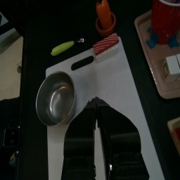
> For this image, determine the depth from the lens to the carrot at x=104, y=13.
I'd estimate 31.3 centimetres.
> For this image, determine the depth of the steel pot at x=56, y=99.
I'd estimate 34.5 centimetres.
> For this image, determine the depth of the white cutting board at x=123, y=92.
I'd estimate 30.2 centimetres.
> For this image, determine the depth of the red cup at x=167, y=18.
I'd estimate 24.1 centimetres.
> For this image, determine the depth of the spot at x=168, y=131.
I'd estimate 25.0 centimetres.
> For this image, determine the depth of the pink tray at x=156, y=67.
I'd estimate 29.6 centimetres.
